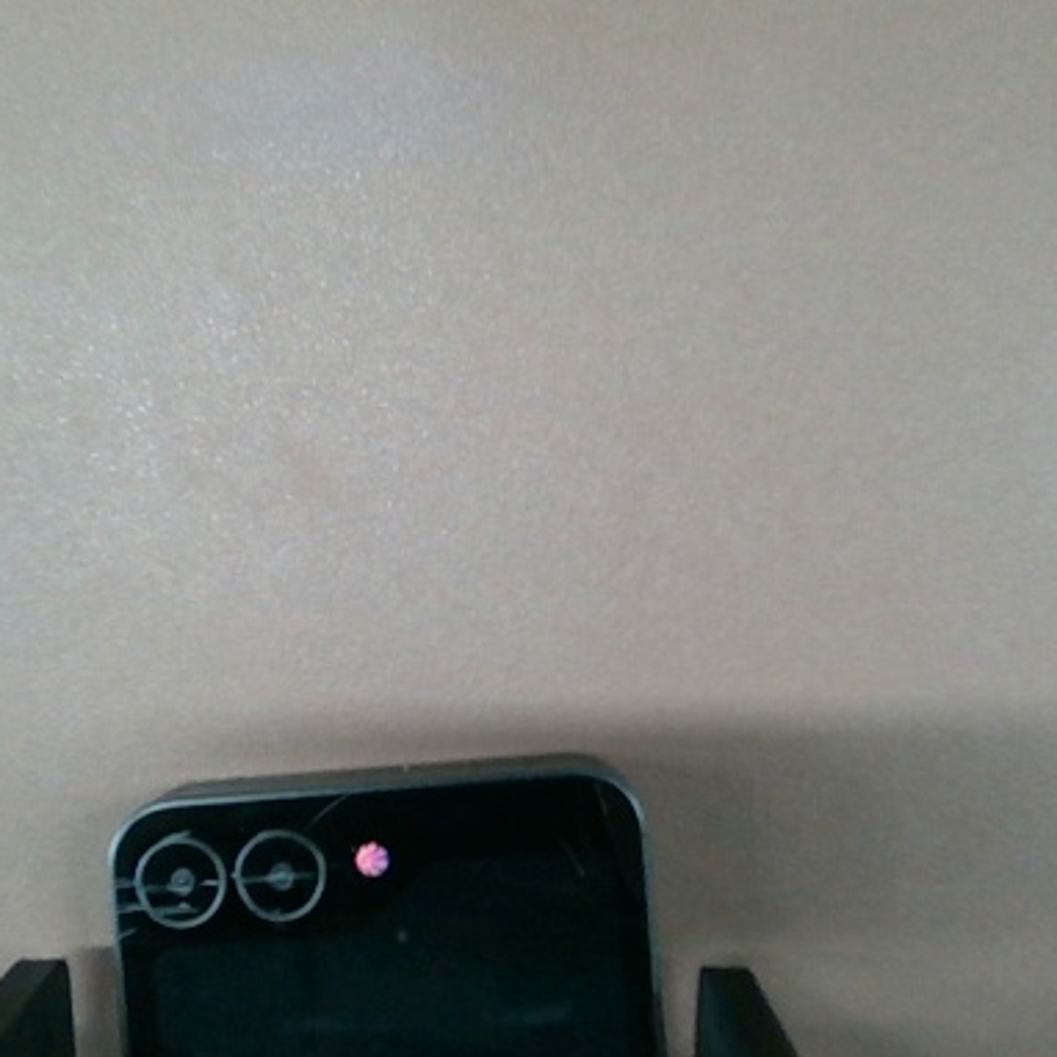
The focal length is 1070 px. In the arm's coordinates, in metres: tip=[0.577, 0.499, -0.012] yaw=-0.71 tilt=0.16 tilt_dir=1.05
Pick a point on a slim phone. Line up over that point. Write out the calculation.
Slim phone: at (394, 1003)
Spot straight below the gripper: (395, 994)
Error right in the picture ~ 0.001 m
Error up in the picture ~ 0.005 m
Picture right, in the arm's axes = (cos(yaw), sin(yaw)) = (cos(-0.71), sin(-0.71)) = (0.758, -0.652)
Picture up, in the arm's axes = (-sin(yaw), cos(yaw)) = (0.652, 0.758)
Move = error right * picture right + error up * picture up = 0.001 * (0.758, -0.652) + 0.005 * (0.652, 0.758) = (0.004, 0.003) m
Goal = tip + move = (0.577, 0.499) + (0.004, 0.003) = (0.581, 0.502) m
Length of the move = sqrt(0.004**2 + 0.003**2) = 0.005 m
Already lined up (within 0.02 m)? 0.005 < 0.02, so yes
